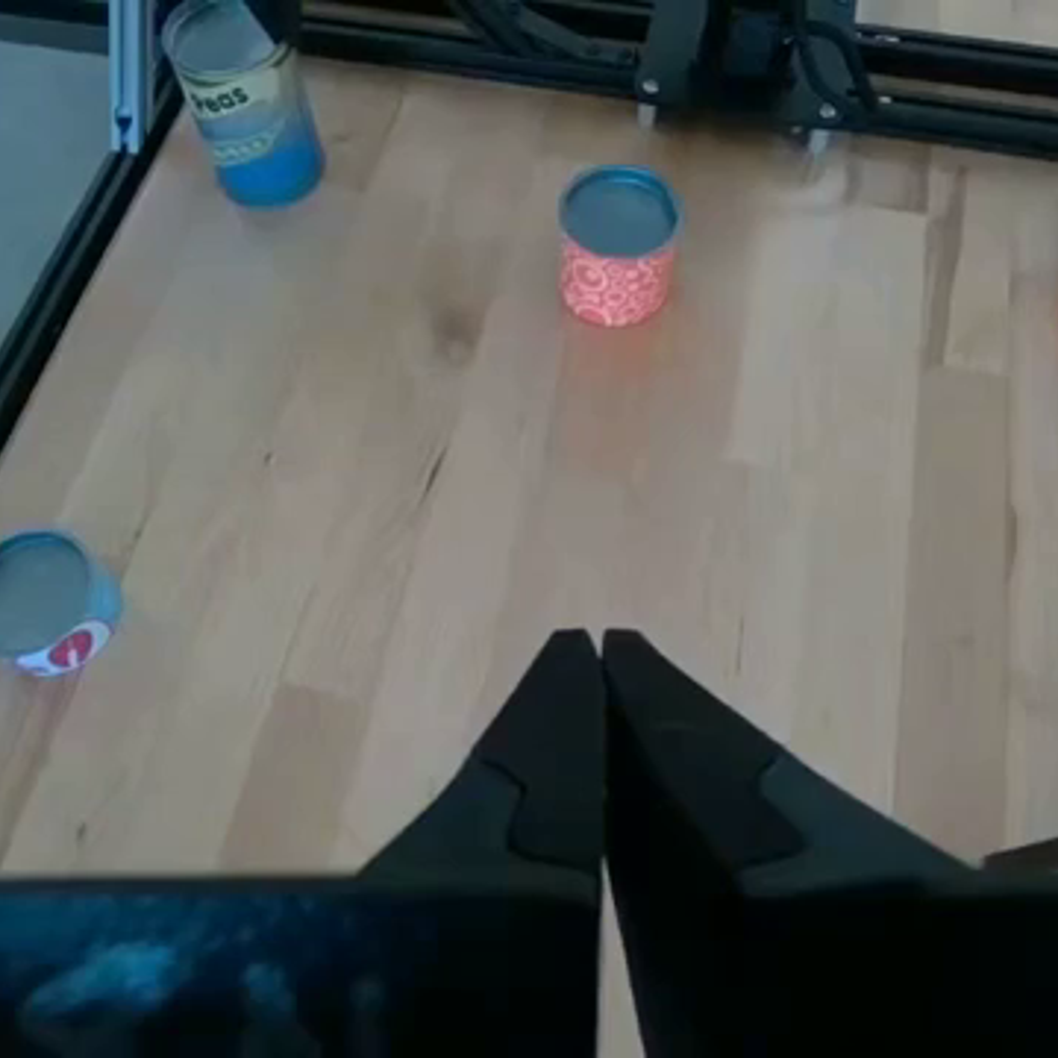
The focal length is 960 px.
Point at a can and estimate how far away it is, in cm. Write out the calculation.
Location: (615, 201)
Opposite edges: (620, 166), (620, 324)
Apparent span = 324 - 166 = 158 px
Physical span: about 8.3 cm
Depth = focal length * physical span / apparent span = 960 * 8.3 / 158 = 50.4 cm
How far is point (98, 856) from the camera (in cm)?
41.7
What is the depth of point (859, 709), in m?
0.435
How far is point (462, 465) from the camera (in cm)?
49.6
